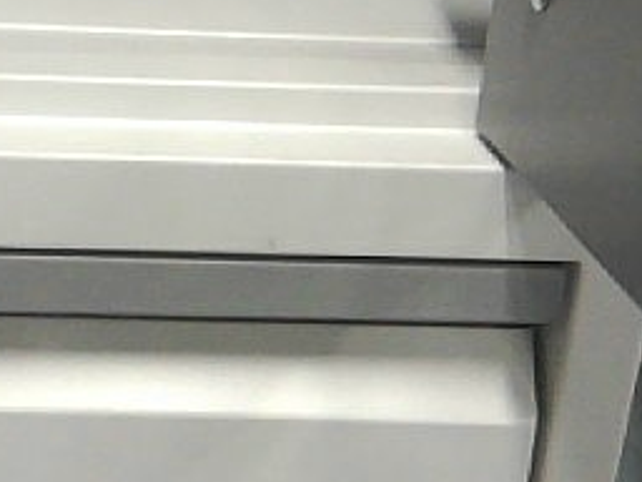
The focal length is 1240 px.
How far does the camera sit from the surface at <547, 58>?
26.4cm
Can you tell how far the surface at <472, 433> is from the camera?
31.2cm
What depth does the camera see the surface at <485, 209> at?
28.8cm
